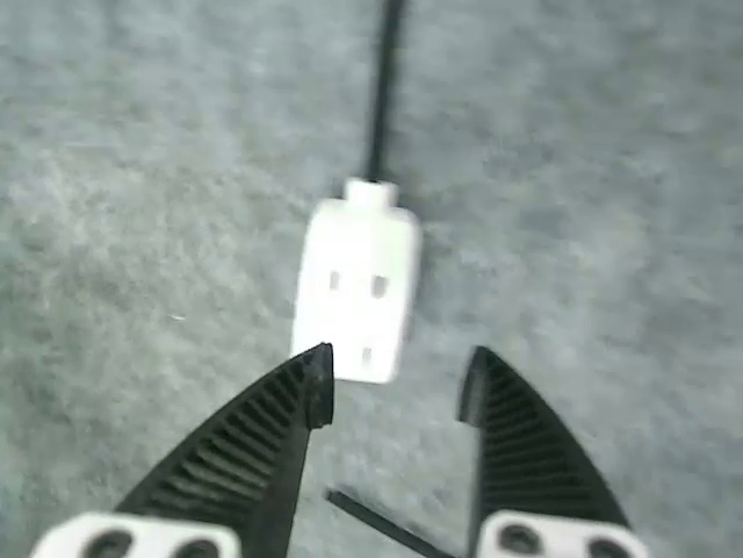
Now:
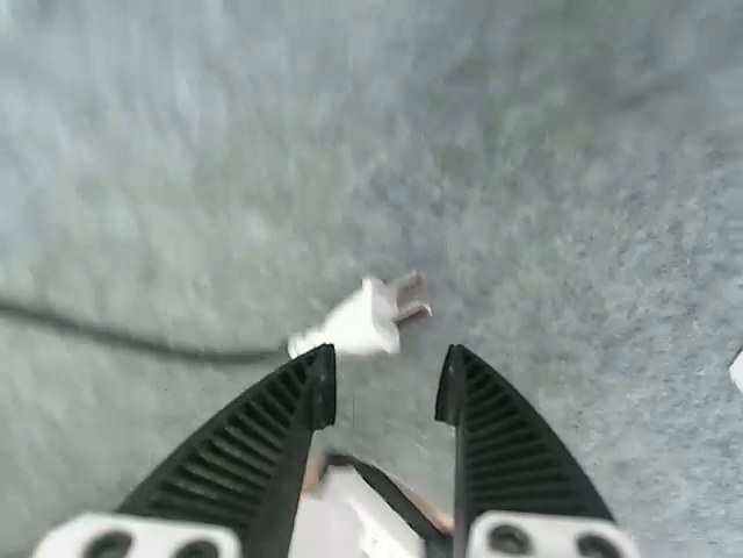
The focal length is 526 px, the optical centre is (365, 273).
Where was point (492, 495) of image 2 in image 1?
on the gripper
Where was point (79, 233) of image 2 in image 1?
hidden
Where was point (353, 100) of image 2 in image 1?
out of view
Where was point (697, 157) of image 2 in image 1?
out of view
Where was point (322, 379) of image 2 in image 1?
on the gripper
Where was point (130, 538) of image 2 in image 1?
on the gripper
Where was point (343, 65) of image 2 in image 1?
out of view
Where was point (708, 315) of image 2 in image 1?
out of view
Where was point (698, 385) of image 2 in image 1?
out of view
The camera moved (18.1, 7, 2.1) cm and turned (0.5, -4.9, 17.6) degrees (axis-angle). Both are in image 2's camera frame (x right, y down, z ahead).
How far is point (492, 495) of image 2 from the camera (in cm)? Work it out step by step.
Match in image 1: it moves with the camera, so can't triangulate
Depth ≈ 8.5 cm
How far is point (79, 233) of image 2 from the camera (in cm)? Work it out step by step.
Match in image 1: hidden, so can't triangulate
Depth ≈ 17.2 cm
